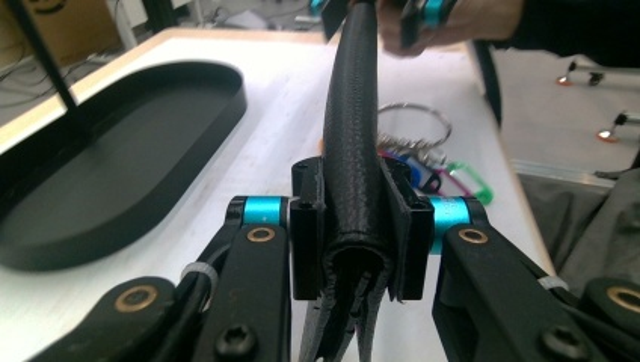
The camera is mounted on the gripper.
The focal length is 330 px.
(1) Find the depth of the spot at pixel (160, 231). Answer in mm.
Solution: 249
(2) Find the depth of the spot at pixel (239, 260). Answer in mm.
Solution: 65
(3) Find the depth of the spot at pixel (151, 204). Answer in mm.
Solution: 242
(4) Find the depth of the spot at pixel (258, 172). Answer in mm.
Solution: 298
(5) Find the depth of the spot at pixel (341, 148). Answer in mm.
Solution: 108
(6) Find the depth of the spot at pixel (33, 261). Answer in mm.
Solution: 213
